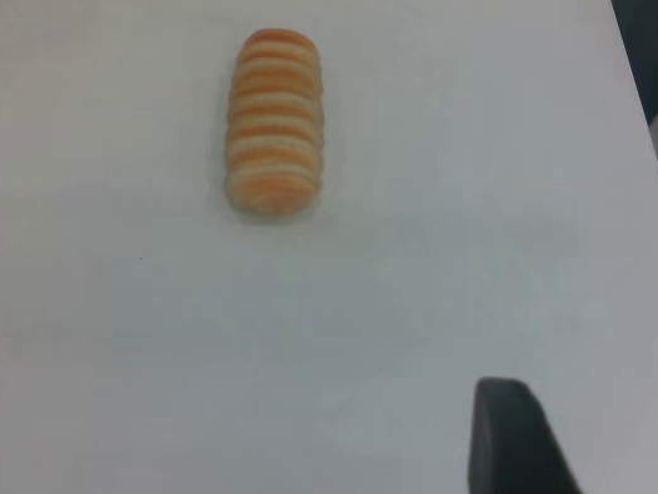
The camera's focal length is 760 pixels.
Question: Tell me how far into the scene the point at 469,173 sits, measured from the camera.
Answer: 53.3 cm.

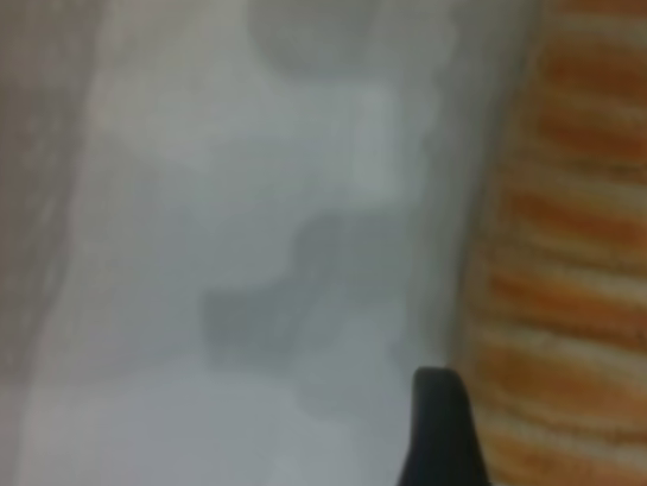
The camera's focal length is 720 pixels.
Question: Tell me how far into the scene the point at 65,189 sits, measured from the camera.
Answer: 18.0 cm.

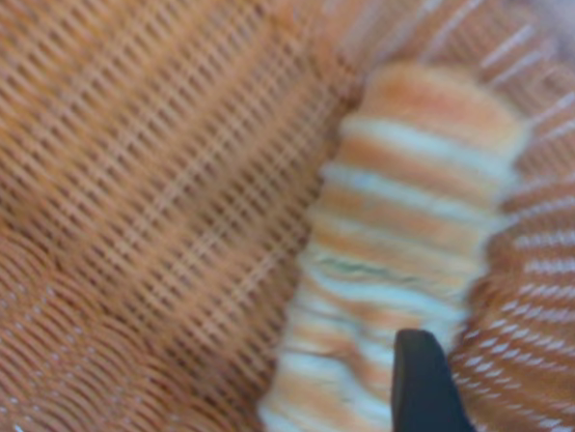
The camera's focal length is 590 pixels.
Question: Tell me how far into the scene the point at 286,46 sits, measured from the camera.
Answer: 24.1 cm.

